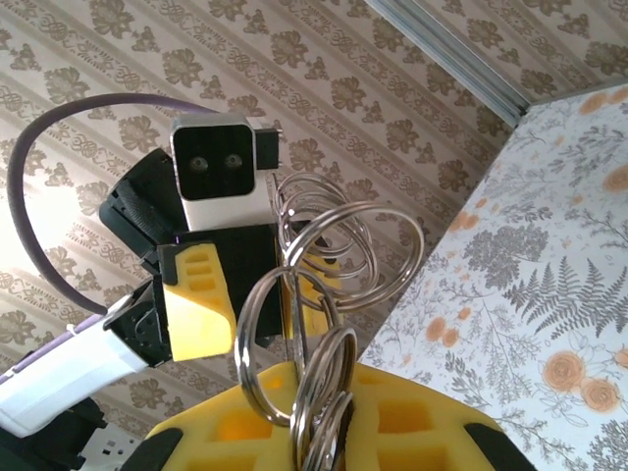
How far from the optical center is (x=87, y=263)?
27.36 inches

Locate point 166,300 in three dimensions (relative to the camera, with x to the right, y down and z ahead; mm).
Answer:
(-63, 27, 159)

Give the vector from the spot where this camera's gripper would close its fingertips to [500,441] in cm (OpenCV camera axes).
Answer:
(2.7, -0.4, -3.5)

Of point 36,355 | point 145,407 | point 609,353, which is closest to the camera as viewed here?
point 609,353

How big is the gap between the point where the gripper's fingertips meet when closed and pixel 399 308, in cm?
63.5

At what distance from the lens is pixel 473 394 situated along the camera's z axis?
1.476ft

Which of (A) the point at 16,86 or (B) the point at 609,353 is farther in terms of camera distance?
(A) the point at 16,86

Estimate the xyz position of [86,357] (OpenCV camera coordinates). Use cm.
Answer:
(-20.4, 10.8, 33.6)

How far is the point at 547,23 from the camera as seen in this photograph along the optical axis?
563mm

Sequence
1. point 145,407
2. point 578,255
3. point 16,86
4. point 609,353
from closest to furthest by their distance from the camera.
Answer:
point 609,353
point 578,255
point 16,86
point 145,407

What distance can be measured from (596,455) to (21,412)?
50.9 centimetres

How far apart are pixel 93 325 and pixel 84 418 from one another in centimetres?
16.9

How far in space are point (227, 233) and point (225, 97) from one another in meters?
0.555

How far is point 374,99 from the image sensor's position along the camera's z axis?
2.439ft

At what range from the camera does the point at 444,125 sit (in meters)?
0.774

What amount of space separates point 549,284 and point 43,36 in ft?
2.812

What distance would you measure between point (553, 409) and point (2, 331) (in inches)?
33.82

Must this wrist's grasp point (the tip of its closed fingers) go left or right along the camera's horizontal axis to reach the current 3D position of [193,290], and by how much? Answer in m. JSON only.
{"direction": "left", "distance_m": 0.053}

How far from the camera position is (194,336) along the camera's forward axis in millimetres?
156

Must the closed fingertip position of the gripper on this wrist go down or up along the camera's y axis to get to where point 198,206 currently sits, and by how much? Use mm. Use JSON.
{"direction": "up", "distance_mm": 52}

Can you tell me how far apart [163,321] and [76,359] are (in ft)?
0.602

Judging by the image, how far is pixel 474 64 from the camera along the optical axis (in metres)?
0.735

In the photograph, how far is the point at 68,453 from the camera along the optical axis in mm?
405

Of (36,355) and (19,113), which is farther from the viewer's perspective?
(19,113)

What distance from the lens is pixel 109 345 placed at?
0.324m

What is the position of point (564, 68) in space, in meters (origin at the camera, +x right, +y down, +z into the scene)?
(0.406, -0.273, 0.620)

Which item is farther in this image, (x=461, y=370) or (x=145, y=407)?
(x=145, y=407)
